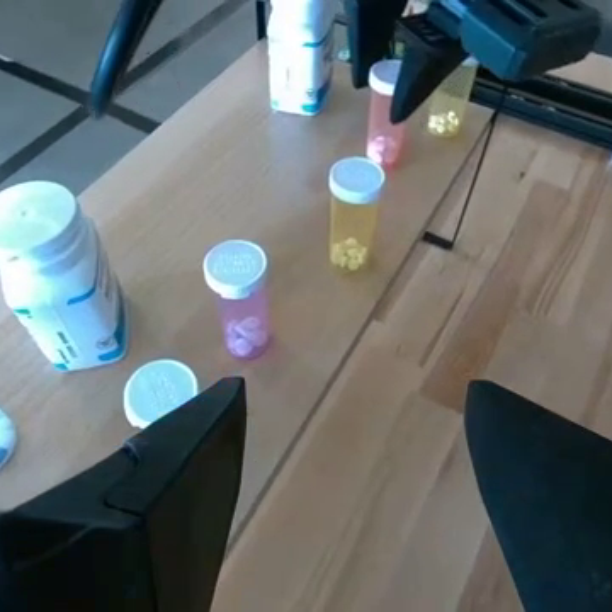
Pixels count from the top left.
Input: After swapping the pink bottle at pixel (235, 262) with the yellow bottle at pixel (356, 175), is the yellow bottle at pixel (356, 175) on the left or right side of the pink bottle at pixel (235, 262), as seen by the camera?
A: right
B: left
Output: B: left
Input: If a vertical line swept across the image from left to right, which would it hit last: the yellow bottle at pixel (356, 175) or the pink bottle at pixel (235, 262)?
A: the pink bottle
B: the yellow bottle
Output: B: the yellow bottle
